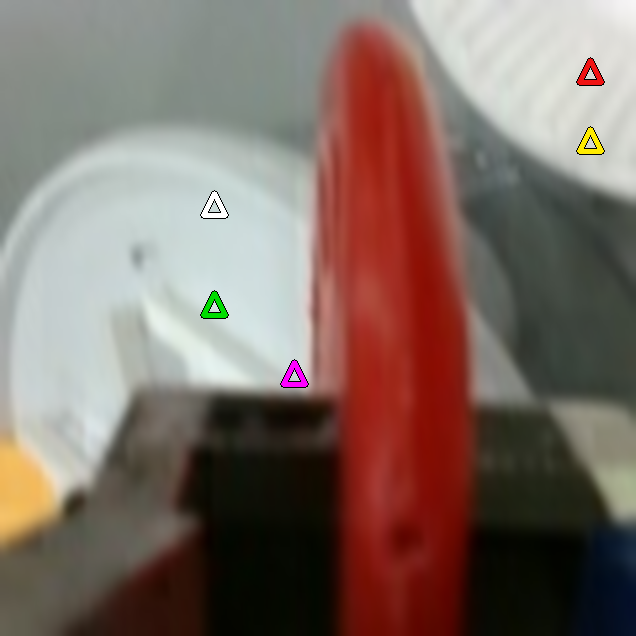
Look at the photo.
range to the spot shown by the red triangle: 21.7 cm
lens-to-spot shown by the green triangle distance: 23.0 cm
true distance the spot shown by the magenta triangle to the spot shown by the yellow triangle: 10.0 cm
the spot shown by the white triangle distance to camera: 21.4 cm
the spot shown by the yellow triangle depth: 21.4 cm
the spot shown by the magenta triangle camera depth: 21.3 cm
